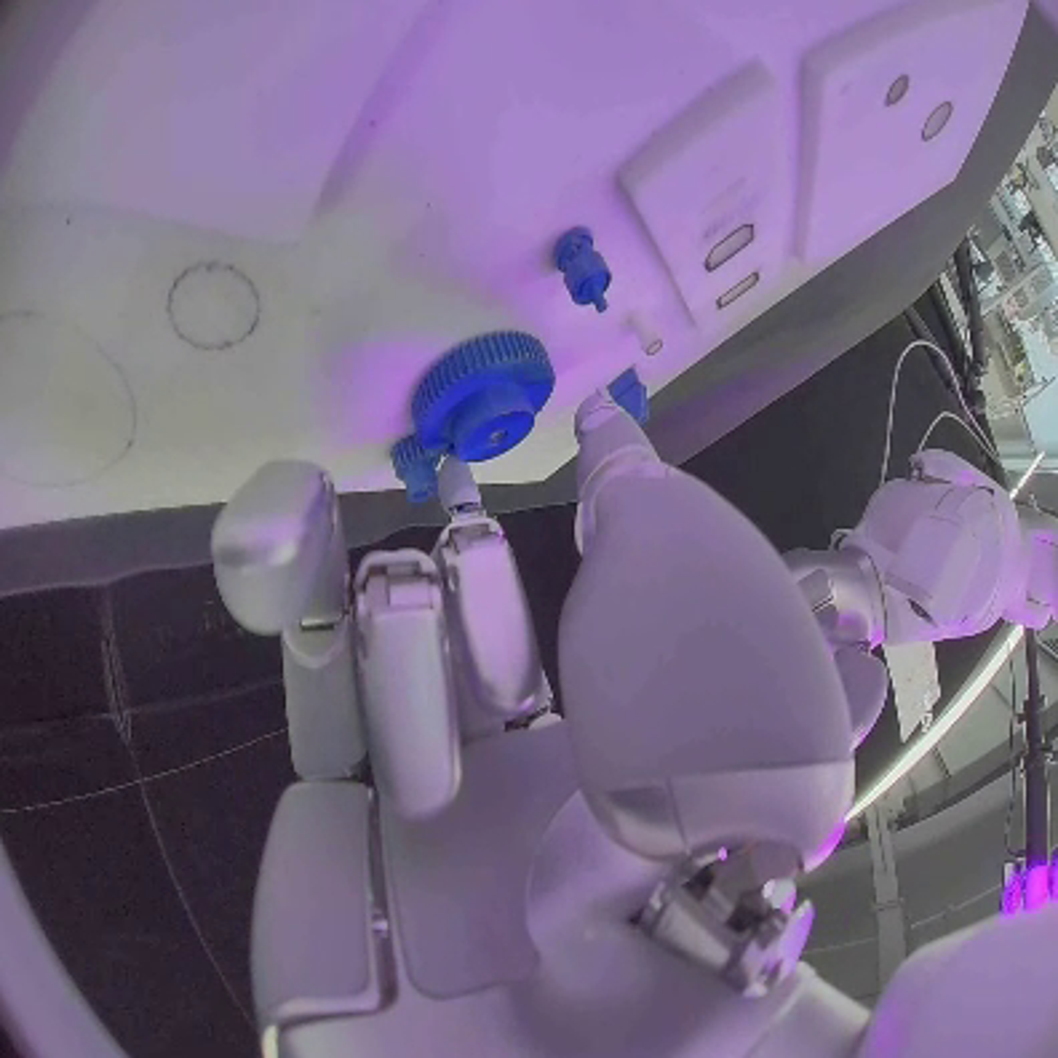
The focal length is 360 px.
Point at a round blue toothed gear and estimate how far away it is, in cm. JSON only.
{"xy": [482, 399], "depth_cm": 13.0}
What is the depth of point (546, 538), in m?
0.891
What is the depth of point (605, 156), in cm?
7.8
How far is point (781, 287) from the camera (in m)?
0.182
